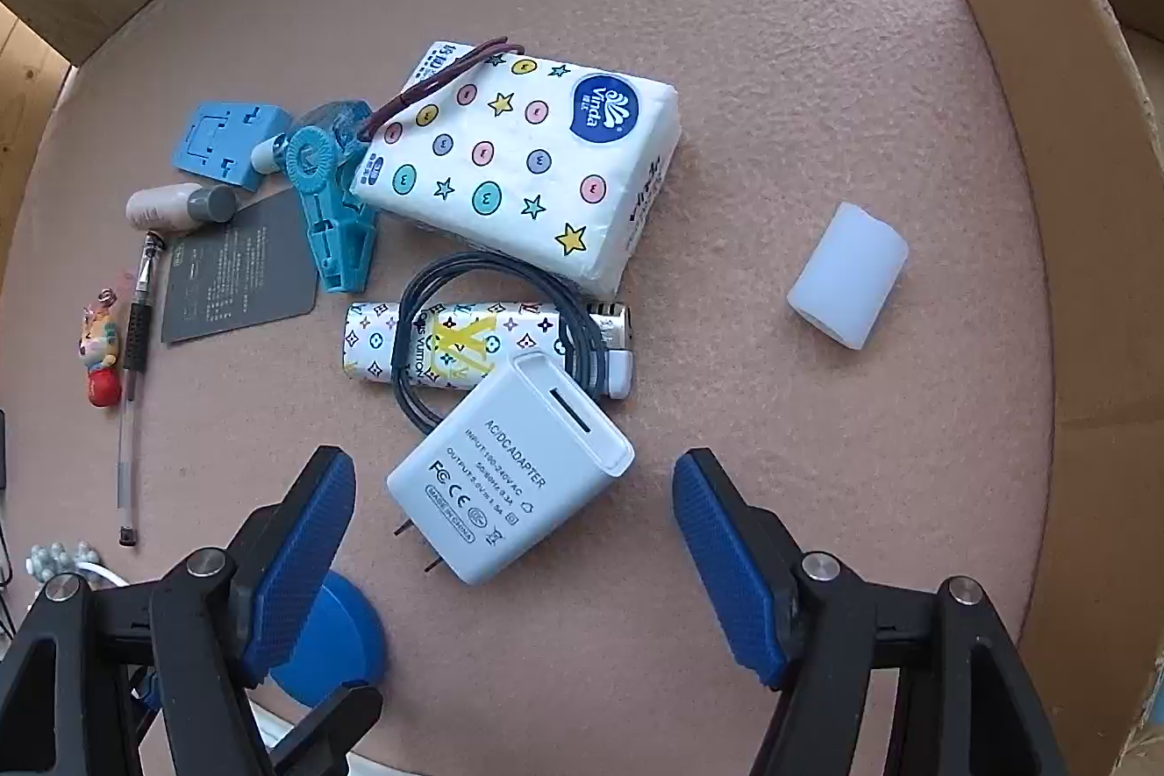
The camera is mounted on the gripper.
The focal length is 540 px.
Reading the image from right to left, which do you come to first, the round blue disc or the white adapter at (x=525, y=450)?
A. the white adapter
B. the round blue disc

A. the white adapter

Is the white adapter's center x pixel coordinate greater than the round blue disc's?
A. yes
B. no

A. yes

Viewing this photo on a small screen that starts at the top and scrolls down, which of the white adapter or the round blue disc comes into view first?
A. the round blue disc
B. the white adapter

B. the white adapter

